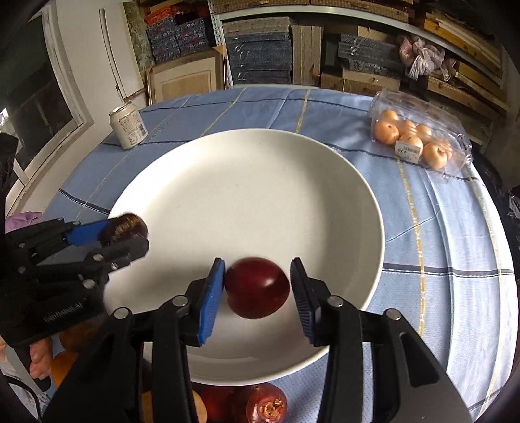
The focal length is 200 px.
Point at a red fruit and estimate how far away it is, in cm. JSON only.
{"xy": [255, 284], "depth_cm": 10.7}
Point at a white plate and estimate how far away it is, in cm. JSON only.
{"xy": [231, 196], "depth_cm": 20.8}
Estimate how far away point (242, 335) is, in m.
0.120
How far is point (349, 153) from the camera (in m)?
0.239
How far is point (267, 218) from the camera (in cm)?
18.6
